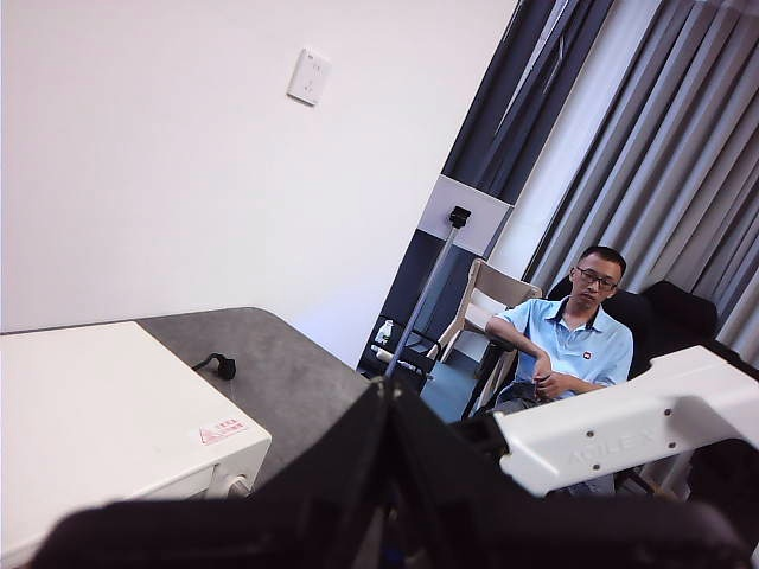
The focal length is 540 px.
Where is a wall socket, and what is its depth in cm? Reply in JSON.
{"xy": [312, 68], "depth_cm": 103.1}
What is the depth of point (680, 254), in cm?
330.9
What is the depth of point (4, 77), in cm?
61.5
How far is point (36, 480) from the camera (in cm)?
32.7
